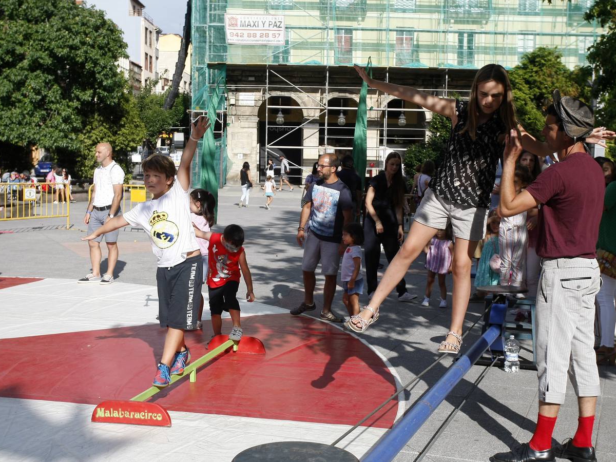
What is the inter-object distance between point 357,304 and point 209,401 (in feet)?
9.81

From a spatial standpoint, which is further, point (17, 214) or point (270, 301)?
point (17, 214)

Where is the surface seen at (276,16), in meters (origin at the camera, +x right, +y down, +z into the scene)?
(-1.53, -10.44, 34.11)

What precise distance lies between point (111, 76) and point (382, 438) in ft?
95.8

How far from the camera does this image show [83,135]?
29.9 meters

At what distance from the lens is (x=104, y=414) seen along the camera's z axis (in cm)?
504

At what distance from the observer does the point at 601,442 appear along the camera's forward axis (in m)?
4.74

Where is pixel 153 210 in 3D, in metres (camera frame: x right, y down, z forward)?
(-1.21, -0.16, 5.51)

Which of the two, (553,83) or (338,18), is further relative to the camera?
(338,18)

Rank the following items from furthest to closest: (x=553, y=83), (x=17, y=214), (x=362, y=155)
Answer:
(x=553, y=83) > (x=17, y=214) > (x=362, y=155)

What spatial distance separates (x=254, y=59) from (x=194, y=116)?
4.15m

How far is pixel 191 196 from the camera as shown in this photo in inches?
300

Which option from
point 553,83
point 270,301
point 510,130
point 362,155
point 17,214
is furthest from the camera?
point 553,83

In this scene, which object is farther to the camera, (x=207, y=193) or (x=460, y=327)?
(x=207, y=193)

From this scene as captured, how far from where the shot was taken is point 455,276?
4797mm

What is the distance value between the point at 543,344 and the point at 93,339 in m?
4.85

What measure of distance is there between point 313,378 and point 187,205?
1969 millimetres

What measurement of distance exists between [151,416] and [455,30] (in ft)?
107

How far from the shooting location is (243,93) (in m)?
36.7

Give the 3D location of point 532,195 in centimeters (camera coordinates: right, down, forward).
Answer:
(133, -21, 413)

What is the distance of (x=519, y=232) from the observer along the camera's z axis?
25.9 feet

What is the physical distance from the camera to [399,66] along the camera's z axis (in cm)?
3457

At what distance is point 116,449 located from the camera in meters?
4.61
